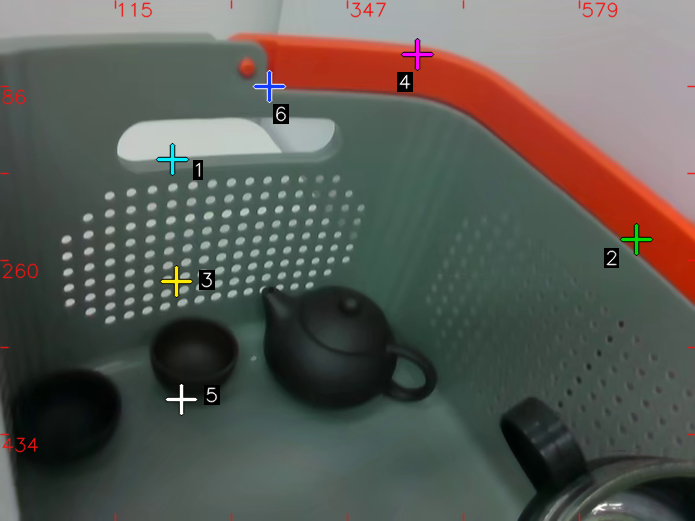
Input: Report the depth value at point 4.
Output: In this image, the depth of point 4 is roughly 34.3 cm.
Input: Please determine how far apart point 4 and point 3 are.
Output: From point 4 to point 3 it is 18.1 cm.
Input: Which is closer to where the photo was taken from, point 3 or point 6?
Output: Of point 3 and point 6, nearest the camera position is point 6.
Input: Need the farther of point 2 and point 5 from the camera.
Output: For point 2 versus point 5, the deeper object is point 5.
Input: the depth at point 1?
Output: The image puts point 1 at a depth of 32.9 cm.
